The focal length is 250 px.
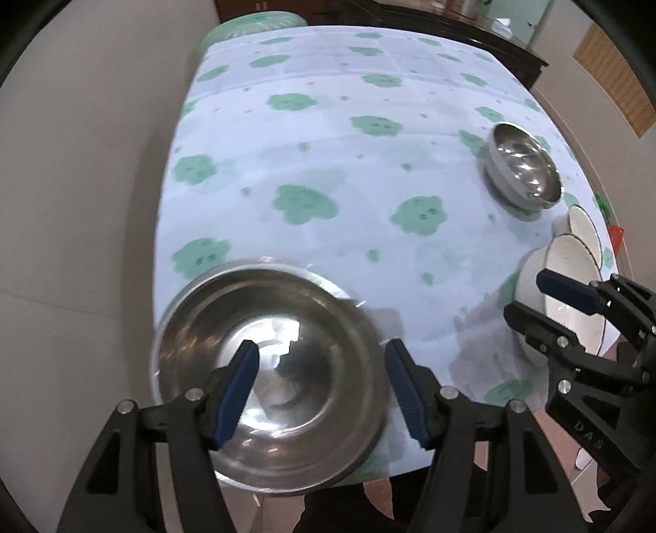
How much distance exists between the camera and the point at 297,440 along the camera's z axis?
183 mm

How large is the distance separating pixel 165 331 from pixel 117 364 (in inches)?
15.00

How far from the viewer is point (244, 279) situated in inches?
7.17

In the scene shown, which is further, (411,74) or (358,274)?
(411,74)

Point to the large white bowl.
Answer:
(570, 261)

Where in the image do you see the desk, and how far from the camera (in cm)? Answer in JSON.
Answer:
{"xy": [328, 135], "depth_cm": 26.8}

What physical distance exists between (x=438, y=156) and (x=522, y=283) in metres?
0.19

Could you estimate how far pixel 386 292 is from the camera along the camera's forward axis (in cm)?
22.9

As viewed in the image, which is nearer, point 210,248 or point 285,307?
point 285,307

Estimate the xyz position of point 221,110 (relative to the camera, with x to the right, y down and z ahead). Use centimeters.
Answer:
(-14.6, -24.9, 28.5)

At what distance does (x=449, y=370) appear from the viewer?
0.687ft

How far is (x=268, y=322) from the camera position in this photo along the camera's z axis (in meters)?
0.21

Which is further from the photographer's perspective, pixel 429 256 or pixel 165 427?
pixel 429 256

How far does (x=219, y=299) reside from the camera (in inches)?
7.46

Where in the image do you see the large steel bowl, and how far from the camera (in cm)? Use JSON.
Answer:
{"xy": [266, 381], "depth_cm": 20.6}

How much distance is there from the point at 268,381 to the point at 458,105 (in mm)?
476

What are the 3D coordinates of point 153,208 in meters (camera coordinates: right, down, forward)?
(-0.490, -0.210, 0.593)

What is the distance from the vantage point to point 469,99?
0.30m

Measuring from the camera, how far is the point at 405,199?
0.25 metres

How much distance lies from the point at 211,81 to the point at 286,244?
36.1 cm
